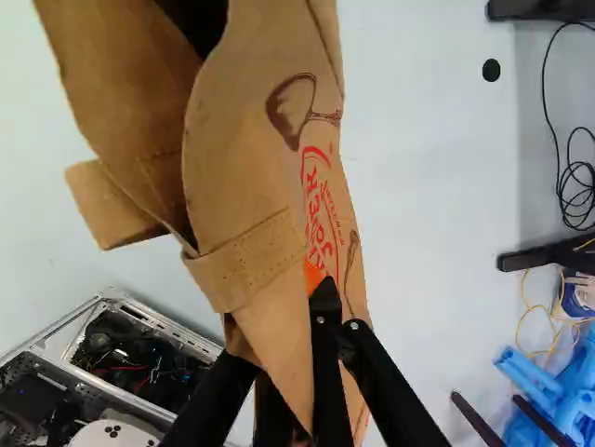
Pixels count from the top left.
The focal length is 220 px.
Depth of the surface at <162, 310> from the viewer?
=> 28.5 in or so.
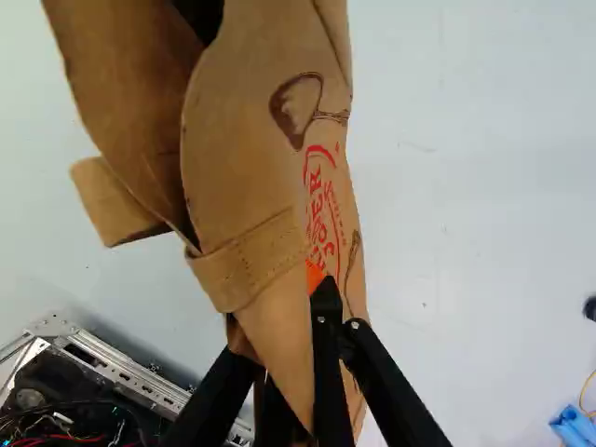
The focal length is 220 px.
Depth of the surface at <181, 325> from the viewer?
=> 20.1 in or so.
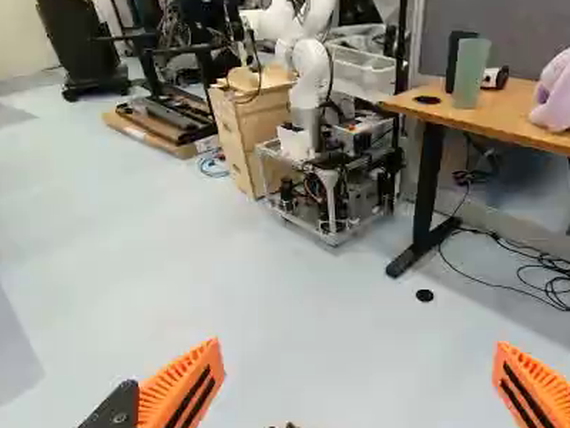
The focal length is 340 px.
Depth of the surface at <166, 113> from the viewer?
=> 119.1 in or so.
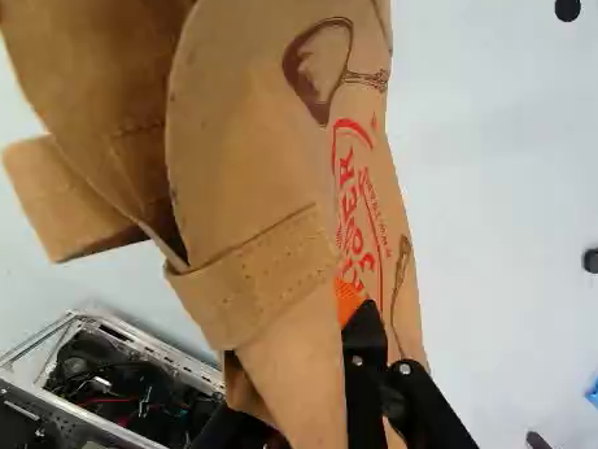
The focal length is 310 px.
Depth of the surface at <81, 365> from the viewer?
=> 27.7 in or so.
